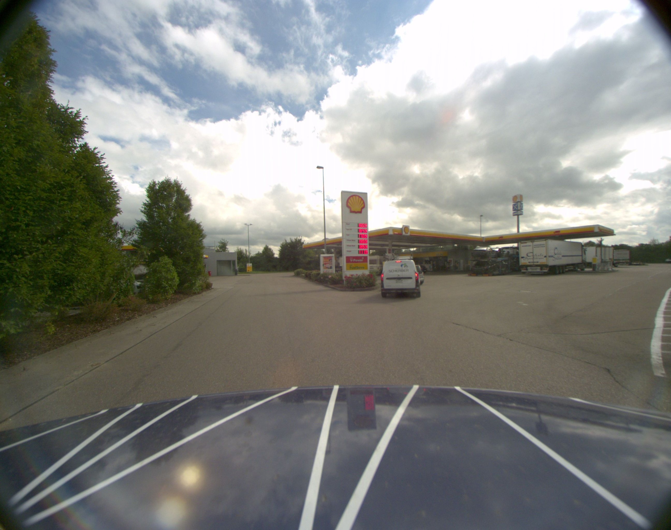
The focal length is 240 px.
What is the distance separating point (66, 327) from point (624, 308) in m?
16.4

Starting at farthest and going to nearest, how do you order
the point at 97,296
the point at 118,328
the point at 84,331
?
the point at 118,328 → the point at 84,331 → the point at 97,296

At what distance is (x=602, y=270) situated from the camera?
30845mm

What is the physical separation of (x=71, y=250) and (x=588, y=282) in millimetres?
25805

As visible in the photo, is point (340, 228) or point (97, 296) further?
point (340, 228)

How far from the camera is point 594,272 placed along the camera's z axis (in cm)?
2805

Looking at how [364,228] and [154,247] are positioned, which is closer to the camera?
[154,247]

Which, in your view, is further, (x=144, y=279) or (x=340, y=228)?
(x=340, y=228)

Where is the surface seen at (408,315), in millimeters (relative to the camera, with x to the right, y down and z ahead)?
(2391, 1602, 7912)

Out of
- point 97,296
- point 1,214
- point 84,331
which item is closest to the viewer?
point 1,214

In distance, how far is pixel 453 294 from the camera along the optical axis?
12823 mm

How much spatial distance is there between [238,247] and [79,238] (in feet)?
207

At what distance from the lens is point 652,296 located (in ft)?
34.0

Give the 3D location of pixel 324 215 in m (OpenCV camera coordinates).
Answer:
(-1.29, -5.60, 25.42)

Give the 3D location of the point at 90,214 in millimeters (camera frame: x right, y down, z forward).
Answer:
(-4510, -968, 4319)

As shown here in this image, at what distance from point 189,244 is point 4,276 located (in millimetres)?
9175

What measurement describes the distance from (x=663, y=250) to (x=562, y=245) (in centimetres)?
9554

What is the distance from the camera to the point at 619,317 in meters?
6.87

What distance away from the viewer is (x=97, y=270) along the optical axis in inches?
184

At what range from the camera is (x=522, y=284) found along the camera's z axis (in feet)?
54.0

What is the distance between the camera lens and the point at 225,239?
62510 millimetres

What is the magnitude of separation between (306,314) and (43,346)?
591 cm

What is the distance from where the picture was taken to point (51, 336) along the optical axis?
484 cm
